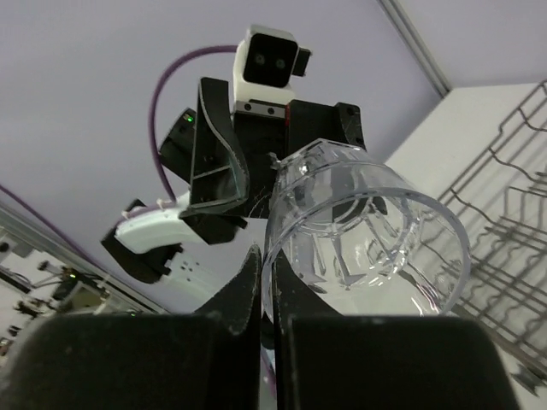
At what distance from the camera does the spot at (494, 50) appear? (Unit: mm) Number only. 747
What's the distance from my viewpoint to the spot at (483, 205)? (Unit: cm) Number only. 61.5
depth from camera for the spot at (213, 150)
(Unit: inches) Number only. 9.4
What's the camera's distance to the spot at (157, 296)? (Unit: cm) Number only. 92.0
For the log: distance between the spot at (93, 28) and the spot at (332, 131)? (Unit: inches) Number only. 26.6
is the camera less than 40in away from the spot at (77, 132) Yes
